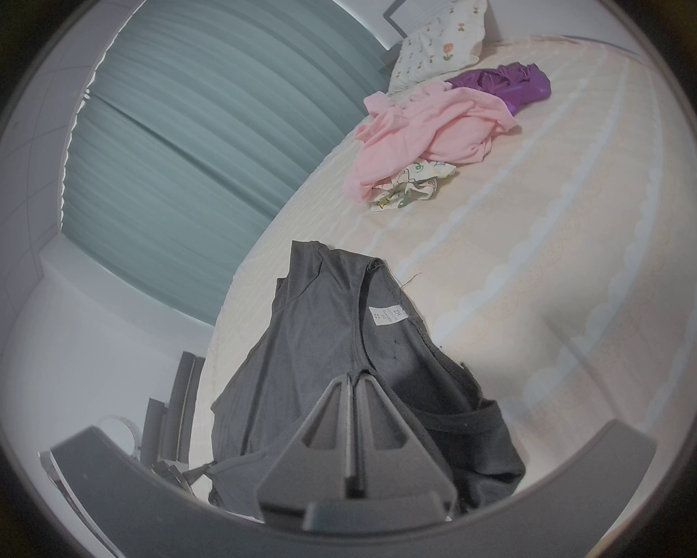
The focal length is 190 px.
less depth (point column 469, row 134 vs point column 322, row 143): point column 469, row 134
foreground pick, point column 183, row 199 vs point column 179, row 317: point column 183, row 199
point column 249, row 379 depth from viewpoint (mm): 329
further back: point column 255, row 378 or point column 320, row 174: point column 320, row 174
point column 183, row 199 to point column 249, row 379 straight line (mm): 1696
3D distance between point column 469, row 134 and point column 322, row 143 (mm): 1385
